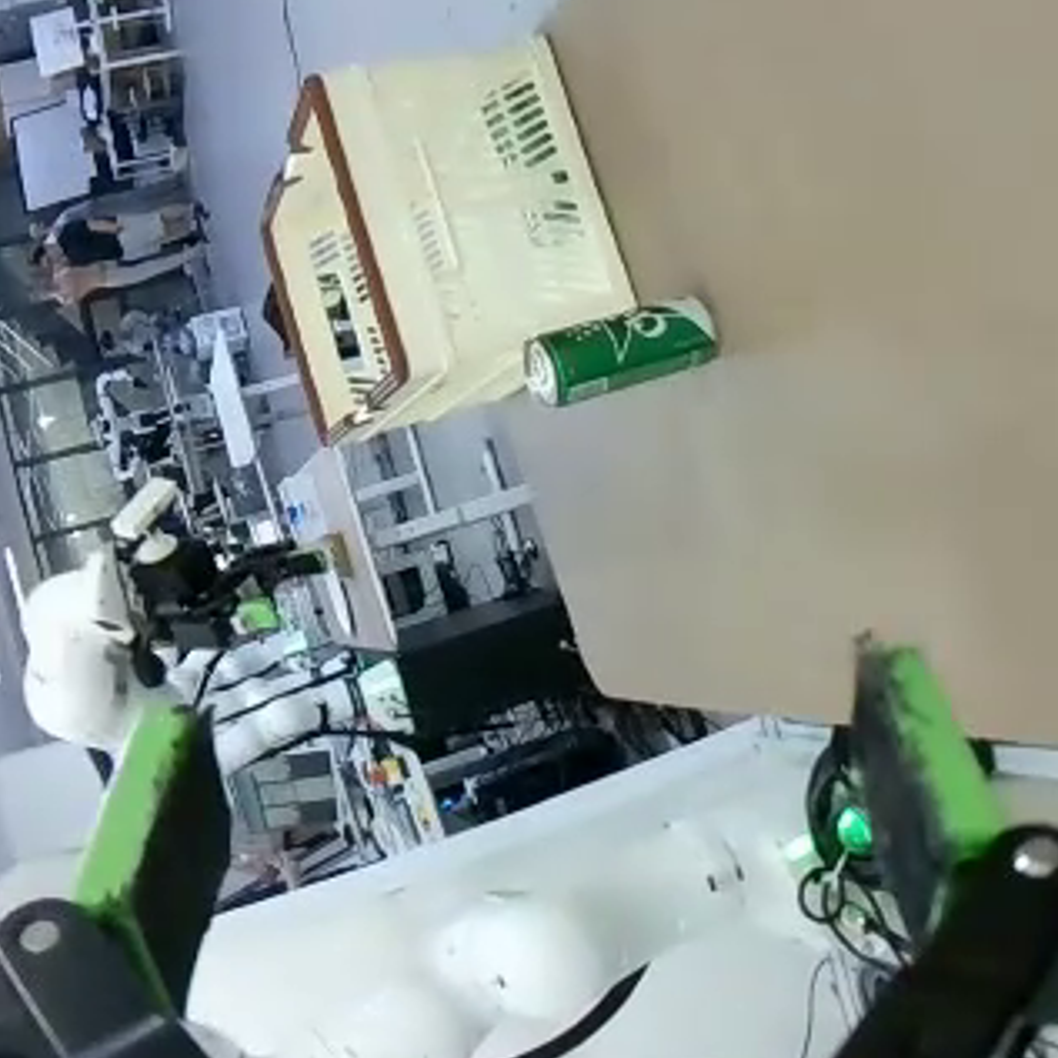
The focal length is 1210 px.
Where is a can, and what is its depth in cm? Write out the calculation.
Position in the image: (665, 338)
Edges: (529, 377), (712, 325)
Size in pixels = √((712 − 529)² + (377 − 325)²) = 190 px
Real size ≈ 13.4 cm
Depth = focal length × real size / size in pixels = 1210 × 13.4 / 190 = 85.3 cm
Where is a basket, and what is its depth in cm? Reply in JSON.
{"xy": [435, 231], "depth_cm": 90.9}
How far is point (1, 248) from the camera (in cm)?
527.1
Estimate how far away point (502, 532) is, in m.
4.170
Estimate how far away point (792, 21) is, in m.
0.681
